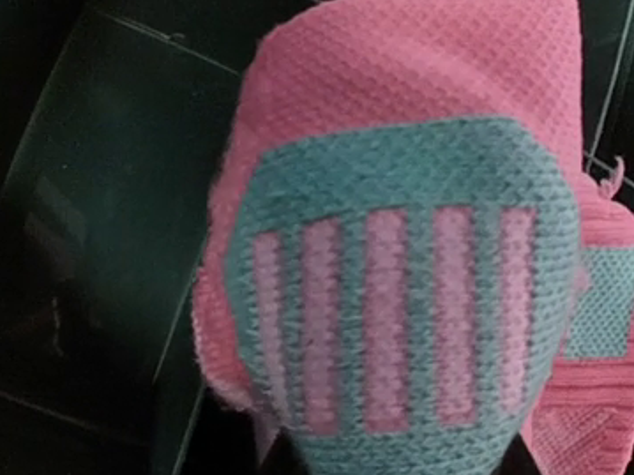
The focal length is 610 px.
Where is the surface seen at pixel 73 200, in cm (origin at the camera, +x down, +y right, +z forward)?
(-1.0, -6.6, 15.5)

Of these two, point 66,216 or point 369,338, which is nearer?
point 369,338

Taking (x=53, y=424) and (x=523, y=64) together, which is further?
(x=53, y=424)

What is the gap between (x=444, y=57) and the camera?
66 mm

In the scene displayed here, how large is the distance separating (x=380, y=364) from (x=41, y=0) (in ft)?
0.334

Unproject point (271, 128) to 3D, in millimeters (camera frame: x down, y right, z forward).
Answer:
(-13, -6, 72)

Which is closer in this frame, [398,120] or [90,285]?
[398,120]

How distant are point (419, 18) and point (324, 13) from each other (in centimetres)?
1.2

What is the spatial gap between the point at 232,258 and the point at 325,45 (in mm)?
28

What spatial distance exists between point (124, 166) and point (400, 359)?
4.64 inches

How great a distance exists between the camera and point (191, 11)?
0.132 m

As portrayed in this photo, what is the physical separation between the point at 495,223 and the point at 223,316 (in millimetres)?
35

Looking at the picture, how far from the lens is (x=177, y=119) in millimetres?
162

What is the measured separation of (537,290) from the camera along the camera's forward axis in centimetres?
6.4

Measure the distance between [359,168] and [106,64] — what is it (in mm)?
116

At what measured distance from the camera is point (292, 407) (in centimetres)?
6.7

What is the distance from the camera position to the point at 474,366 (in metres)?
0.063

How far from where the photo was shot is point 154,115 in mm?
160

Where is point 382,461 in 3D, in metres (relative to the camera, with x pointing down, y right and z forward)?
(0.024, 0.007, 0.063)

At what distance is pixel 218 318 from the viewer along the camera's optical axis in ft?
0.249

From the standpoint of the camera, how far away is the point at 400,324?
63 millimetres
